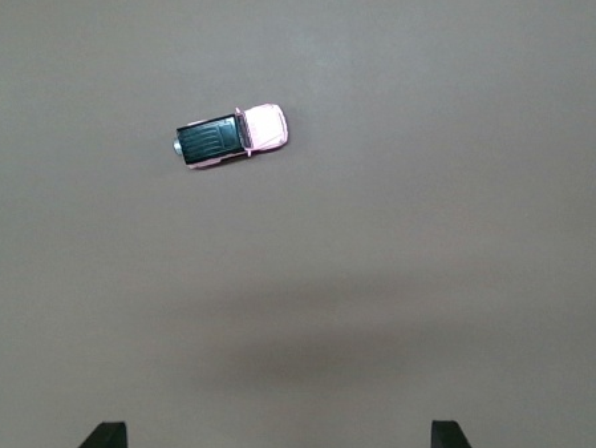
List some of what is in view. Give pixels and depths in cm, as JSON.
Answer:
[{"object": "toy", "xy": [230, 138], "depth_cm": 59.1}]

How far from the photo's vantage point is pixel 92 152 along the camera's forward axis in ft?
2.098

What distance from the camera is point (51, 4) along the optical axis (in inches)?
24.30

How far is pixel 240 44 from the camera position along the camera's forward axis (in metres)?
0.616

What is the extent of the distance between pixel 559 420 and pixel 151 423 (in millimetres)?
541

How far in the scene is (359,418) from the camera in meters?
0.671

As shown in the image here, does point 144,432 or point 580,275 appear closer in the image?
point 580,275

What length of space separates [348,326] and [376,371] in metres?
0.071

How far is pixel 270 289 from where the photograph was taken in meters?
0.653

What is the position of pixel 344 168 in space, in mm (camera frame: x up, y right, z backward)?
(68, 57, -630)

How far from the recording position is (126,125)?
634mm

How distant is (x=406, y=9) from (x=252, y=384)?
50.2 centimetres

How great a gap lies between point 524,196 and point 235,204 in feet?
1.171

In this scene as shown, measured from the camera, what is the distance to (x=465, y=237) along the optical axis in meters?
0.633

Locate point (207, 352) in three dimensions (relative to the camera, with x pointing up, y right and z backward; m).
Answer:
(-0.167, -0.117, -0.668)

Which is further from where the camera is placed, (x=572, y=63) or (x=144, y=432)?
(x=144, y=432)

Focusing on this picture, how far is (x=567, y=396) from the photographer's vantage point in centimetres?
65.5
